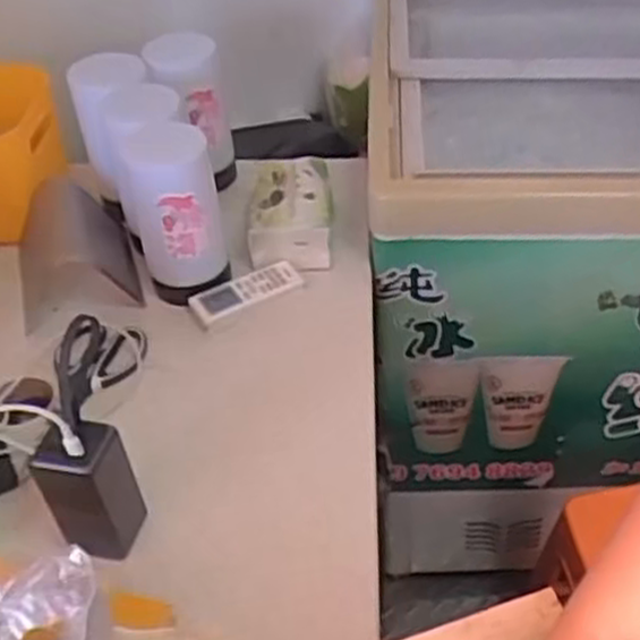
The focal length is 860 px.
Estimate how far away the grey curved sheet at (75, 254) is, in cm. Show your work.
Edge pixels: (44, 183), (44, 327)
Actual span ≈ 15.9 cm
Span in the image = 327 - 183 = 144 px
Depth = focal length * actual span / span in the image = 860 * 15.9 / 144 = 95.0 cm
